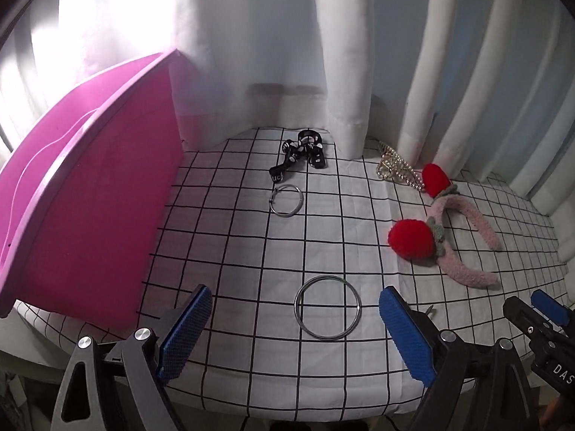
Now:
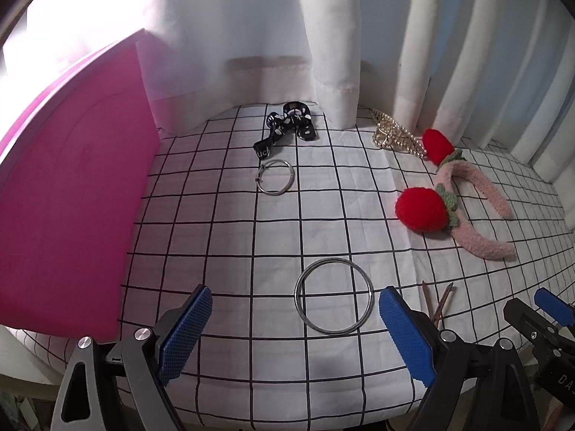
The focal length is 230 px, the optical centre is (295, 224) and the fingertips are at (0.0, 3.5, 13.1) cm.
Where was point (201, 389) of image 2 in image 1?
[207, 377]
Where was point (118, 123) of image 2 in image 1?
[151, 139]
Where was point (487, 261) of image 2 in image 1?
[469, 288]
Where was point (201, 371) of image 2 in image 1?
[208, 361]
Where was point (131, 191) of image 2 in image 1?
[156, 199]
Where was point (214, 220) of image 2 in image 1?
[230, 234]
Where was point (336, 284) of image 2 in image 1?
[330, 298]
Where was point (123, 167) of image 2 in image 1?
[152, 178]
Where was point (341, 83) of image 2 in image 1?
[352, 118]
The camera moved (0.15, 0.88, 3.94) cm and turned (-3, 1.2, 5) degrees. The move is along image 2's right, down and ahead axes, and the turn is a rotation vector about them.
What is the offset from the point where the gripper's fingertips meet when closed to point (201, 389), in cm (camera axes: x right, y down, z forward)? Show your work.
Same point in image 1: (207, 377)
Lens distortion: too large to triangulate
Depth ~ 14.6 cm
Right of the camera ~ -8.0 cm
Down from the camera ~ 14.1 cm
From the fingertips = (right, down, depth) - fingertips = (-8.0, 14.1, 14.6) - (0.0, 3.5, 13.1) = (-8.0, 10.6, 1.5) cm
Would the fingertips close on that exact spot? no
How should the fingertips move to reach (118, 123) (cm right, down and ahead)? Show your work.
Same point in image 1: (151, 139)
Lens distortion: too large to triangulate
Depth ~ 16.8 cm
Right of the camera ~ -18.5 cm
Down from the camera ~ -10.6 cm
From the fingertips = (right, down, depth) - fingertips = (-18.5, -10.6, 16.8) - (0.0, 3.5, 13.1) = (-18.5, -14.1, 3.7) cm
Would the fingertips close on that exact spot? no
